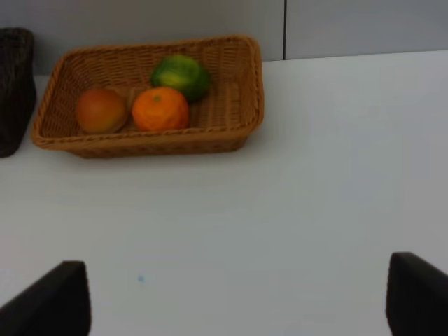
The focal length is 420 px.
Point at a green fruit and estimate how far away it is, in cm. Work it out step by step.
Position in the image: (179, 73)
Opposite edges: (157, 66), (209, 87)
Size in the image = √((209 − 157)² + (87 − 66)²) = 56 px
Physical size ≈ 7.7 cm
Distance = focal length × physical size ÷ size in the image = 420 × 7.7 ÷ 56 = 57.8 cm
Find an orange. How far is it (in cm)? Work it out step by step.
Position in the image: (161, 108)
Opposite edges: (132, 109), (187, 109)
Size in the image = 187 − 132 = 55 px
Physical size ≈ 7.1 cm
Distance = focal length × physical size ÷ size in the image = 420 × 7.1 ÷ 55 = 54.2 cm
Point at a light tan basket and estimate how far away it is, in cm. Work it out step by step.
Position in the image: (225, 117)
Opposite edges: (38, 109), (263, 90)
Size in the image = √((263 − 38)² + (109 − 90)²) = 226 px
Physical size ≈ 29.3 cm
Distance = focal length × physical size ÷ size in the image = 420 × 29.3 ÷ 226 = 54.5 cm
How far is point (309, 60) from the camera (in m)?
0.66
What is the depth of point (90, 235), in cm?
50.6
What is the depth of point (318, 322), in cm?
41.5
